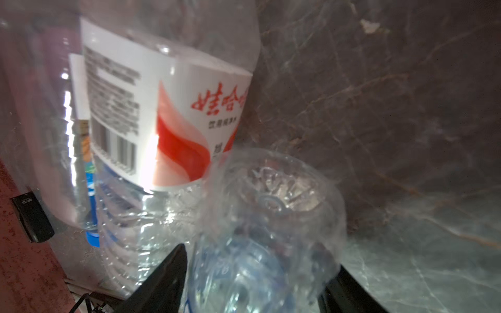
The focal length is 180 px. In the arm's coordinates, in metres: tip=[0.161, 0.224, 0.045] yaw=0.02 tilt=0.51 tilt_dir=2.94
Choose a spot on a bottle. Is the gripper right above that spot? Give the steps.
Bottle: pixel (171, 54)
Where the gripper would land: (268, 213)
Error right in the picture ~ -0.014 m
Error up in the picture ~ 0.087 m
Picture right, in the arm's axes = (cos(yaw), sin(yaw)) = (cos(0.02), sin(0.02)) = (1.000, 0.020)
Picture up, in the arm's axes = (-sin(yaw), cos(yaw)) = (-0.020, 1.000)
Move = error right * picture right + error up * picture up = -0.014 * (1.000, 0.020) + 0.087 * (-0.020, 1.000) = (-0.016, 0.087) m
Goal = tip + move = (0.161, 0.224) + (-0.016, 0.087) = (0.145, 0.311) m
Distance to move = sqrt((-0.016)**2 + 0.087**2) = 0.088 m
Lined up (within 0.02 m)? 0.088 >= 0.02, so no
